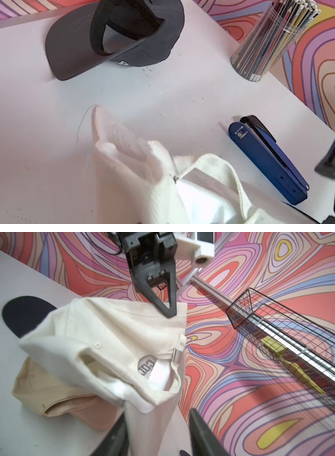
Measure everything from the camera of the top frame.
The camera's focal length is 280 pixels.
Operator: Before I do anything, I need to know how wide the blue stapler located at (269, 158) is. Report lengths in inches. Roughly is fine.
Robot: 2 inches
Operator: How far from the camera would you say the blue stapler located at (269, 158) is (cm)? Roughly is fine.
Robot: 47 centimetres
